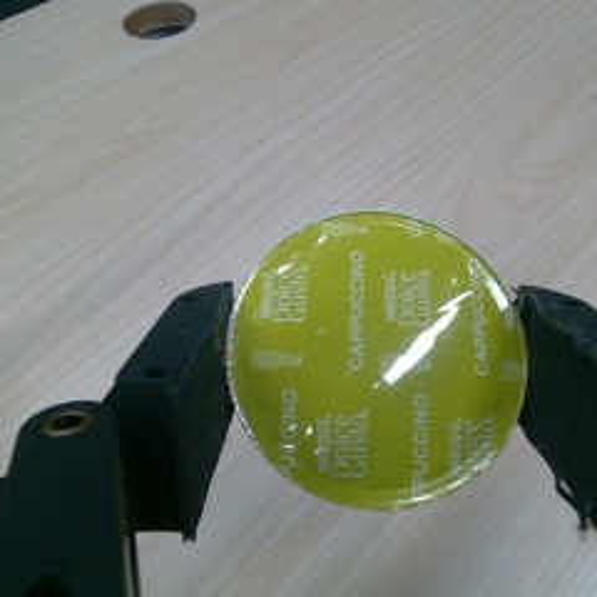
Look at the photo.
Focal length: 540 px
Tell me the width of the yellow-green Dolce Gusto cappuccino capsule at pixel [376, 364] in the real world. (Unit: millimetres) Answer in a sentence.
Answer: A gripper closing on the yellow-green Dolce Gusto cappuccino capsule at pixel [376, 364] needs an opening of about 48 mm.
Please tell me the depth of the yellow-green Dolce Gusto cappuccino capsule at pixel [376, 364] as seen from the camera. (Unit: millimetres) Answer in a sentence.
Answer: The yellow-green Dolce Gusto cappuccino capsule at pixel [376, 364] has a depth from the camera of 85 mm.
